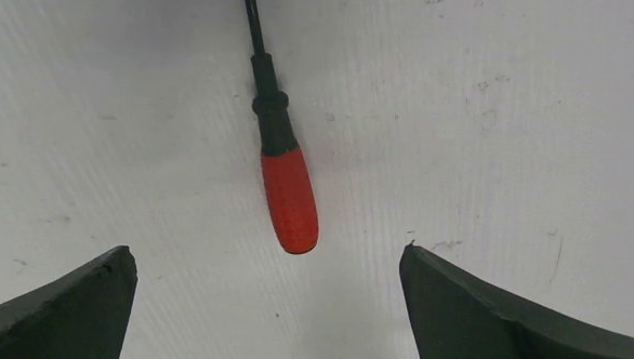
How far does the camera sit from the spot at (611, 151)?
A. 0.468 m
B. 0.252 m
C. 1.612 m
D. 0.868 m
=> B
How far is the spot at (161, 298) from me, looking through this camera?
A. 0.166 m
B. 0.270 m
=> B
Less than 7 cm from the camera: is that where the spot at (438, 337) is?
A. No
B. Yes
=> A
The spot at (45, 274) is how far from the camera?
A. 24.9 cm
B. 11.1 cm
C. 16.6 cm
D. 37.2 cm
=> A
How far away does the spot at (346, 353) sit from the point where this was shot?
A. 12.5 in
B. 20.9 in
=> A
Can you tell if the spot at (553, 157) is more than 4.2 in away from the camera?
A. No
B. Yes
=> B
